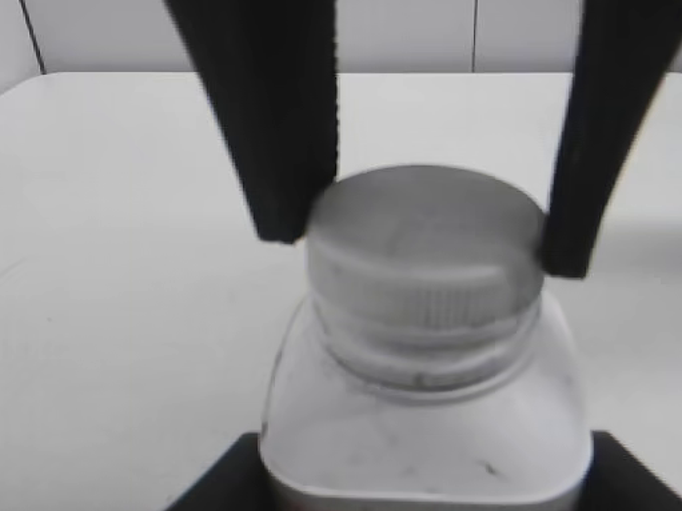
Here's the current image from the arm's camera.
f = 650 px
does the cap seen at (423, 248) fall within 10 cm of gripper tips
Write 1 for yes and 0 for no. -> 1
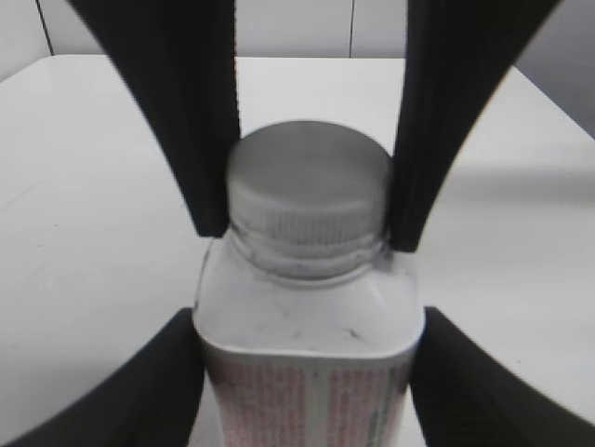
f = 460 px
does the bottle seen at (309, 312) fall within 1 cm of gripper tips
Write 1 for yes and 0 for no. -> 0
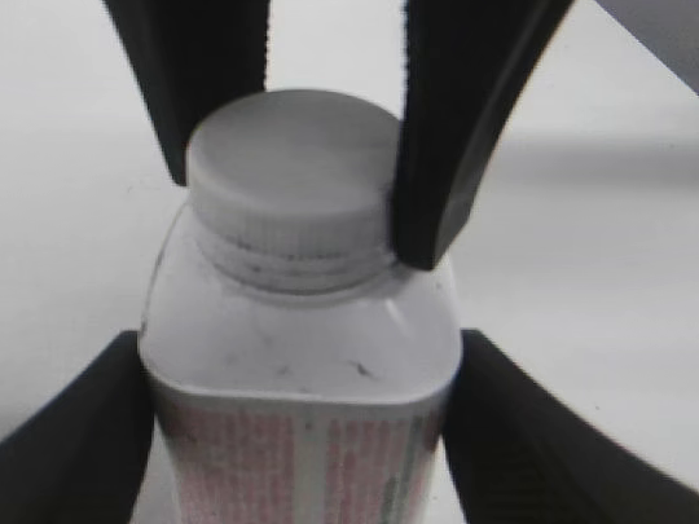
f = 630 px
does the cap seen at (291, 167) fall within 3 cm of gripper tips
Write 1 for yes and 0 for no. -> 0
